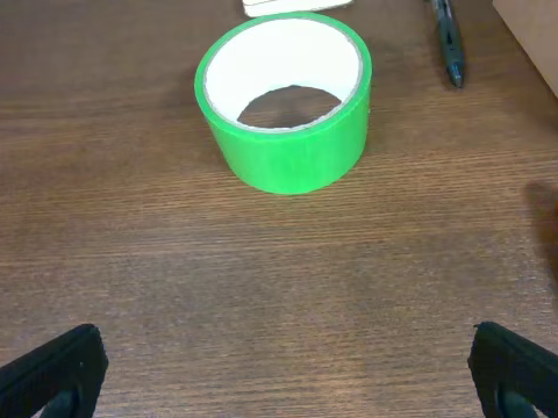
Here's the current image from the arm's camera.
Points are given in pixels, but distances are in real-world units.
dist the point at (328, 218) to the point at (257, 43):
107 mm
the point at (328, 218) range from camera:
201 mm
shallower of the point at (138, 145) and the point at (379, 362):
The point at (379, 362)
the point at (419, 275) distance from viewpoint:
180 mm
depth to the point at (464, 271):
178 mm
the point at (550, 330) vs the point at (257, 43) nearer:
The point at (550, 330)
